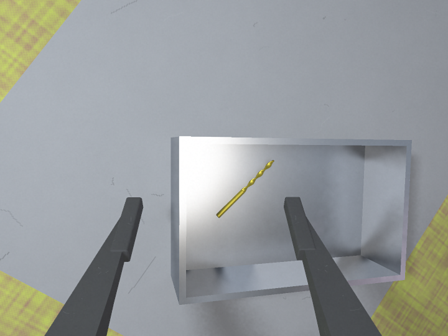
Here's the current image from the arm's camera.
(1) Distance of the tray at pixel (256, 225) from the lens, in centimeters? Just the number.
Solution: 23
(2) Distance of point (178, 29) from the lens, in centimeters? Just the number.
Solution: 21
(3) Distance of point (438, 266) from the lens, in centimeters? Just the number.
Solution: 28
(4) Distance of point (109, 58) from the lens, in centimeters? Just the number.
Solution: 20
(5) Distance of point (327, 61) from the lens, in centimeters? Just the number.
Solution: 24
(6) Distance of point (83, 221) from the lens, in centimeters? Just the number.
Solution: 20
